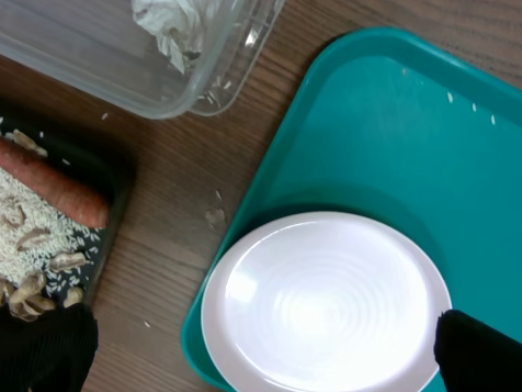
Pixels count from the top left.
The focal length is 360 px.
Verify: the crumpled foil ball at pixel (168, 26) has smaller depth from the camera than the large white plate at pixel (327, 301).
yep
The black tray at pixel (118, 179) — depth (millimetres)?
261 mm
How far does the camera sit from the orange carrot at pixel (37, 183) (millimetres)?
260 mm
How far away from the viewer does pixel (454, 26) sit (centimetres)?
22.5 cm
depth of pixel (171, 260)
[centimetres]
29.3 cm
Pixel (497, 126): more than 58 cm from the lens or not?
nope
